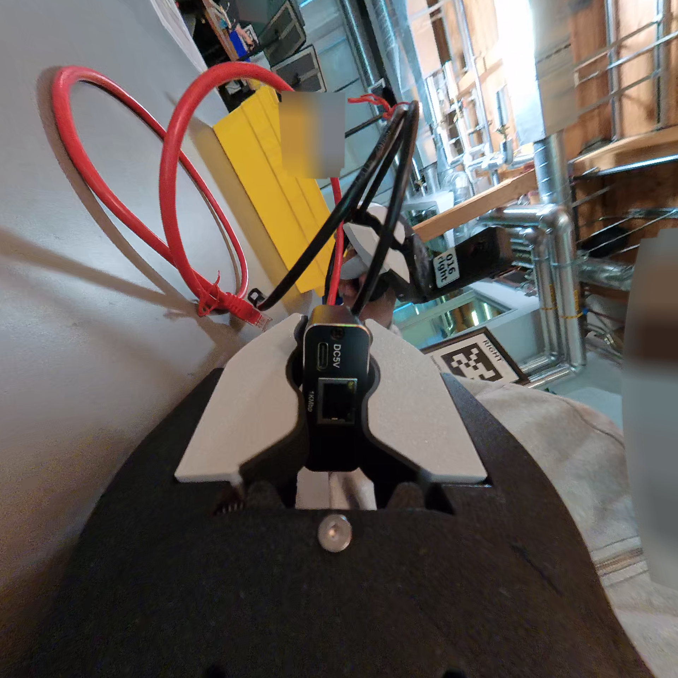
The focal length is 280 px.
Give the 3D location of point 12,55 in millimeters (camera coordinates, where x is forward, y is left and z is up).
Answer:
(117, 134, 116)

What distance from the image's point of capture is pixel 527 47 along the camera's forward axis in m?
2.006

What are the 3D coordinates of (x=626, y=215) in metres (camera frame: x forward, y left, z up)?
(2.717, -2.751, 1.182)

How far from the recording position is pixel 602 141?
8.644 feet

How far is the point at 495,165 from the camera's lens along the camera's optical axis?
9.194 ft

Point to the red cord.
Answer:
(176, 205)

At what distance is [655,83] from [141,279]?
3.672 m

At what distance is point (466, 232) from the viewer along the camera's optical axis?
155.39 inches

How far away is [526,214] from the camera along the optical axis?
99.21 inches

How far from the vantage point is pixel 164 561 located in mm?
47

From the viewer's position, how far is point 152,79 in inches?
10.13

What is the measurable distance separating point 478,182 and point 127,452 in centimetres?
482.0

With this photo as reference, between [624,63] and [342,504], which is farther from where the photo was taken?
[624,63]

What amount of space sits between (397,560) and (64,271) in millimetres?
130

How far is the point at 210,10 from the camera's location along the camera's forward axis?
217.9 cm

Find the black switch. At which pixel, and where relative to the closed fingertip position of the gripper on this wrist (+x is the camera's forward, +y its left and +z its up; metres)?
(335, 388), offset (-0.052, 0.000, -0.026)

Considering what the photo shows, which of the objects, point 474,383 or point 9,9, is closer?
point 9,9

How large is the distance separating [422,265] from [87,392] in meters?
0.302

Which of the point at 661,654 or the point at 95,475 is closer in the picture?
the point at 95,475
